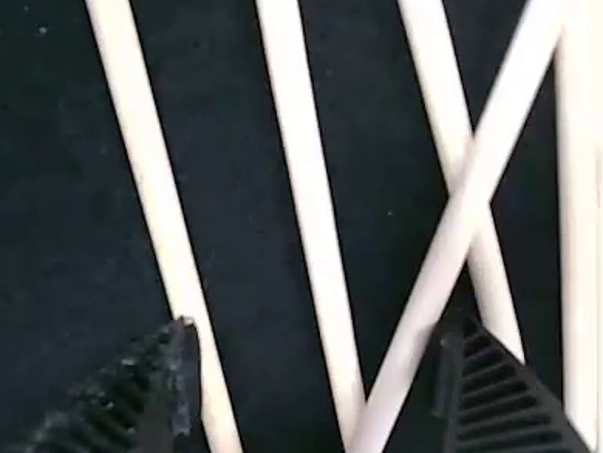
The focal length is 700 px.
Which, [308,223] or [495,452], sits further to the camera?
[308,223]

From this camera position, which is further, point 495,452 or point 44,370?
point 44,370

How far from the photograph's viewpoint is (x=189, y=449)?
0.130 m

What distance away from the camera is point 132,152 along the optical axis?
0.107 metres

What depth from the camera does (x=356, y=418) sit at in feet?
0.432

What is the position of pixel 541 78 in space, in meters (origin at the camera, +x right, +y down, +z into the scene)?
(0.037, -0.023, 0.113)

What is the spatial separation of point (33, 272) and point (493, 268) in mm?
78

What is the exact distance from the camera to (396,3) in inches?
4.21

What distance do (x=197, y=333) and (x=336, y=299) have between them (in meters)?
0.025

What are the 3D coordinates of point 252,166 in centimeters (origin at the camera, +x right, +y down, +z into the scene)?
(-0.8, -1.0, 11.2)

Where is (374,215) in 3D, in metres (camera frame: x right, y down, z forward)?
(0.012, -0.002, 0.118)

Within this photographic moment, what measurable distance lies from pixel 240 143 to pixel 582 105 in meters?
0.055

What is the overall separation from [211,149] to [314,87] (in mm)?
19

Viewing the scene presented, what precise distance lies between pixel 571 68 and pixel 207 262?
6.5cm

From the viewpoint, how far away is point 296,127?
0.358 ft

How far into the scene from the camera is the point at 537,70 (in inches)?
4.45

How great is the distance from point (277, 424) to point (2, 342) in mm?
51

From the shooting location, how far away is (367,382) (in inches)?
5.15

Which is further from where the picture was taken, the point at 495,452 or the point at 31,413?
the point at 31,413

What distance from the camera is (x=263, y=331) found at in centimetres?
12.3

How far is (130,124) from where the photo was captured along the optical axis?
0.106 meters
